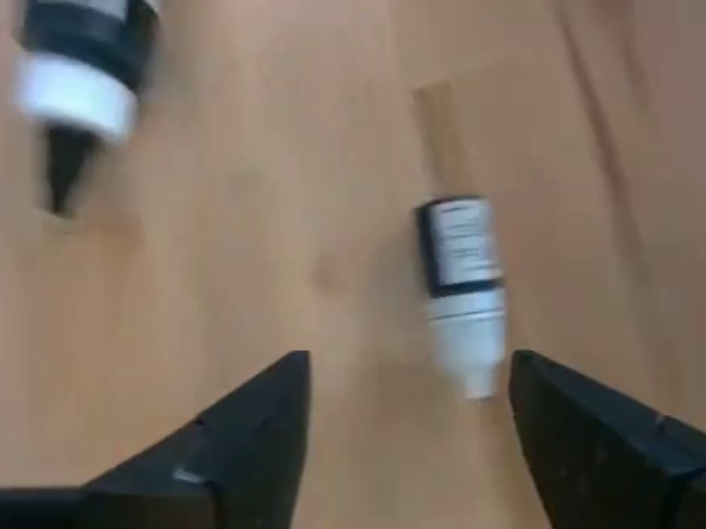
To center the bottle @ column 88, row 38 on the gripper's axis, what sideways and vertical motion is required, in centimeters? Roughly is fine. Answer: 9 cm to the left, then 7 cm up
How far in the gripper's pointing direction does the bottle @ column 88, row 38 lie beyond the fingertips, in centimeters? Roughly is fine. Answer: 6 cm
